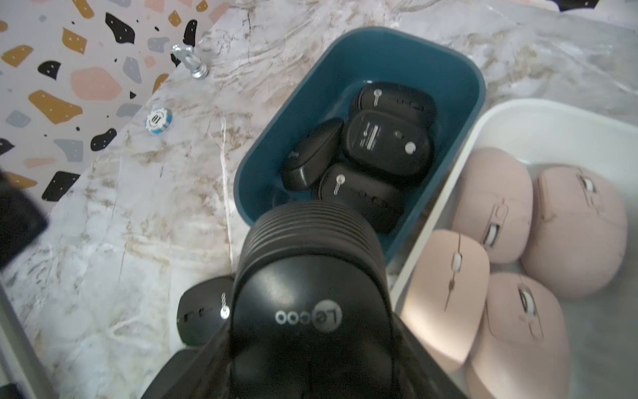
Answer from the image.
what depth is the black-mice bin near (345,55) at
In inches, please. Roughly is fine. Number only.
10
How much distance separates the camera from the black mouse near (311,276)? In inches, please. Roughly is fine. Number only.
3
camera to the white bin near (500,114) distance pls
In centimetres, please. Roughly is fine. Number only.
20
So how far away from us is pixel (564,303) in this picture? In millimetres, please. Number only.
192
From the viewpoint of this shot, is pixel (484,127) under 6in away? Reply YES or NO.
NO
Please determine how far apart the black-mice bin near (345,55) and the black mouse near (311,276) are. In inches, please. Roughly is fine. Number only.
10
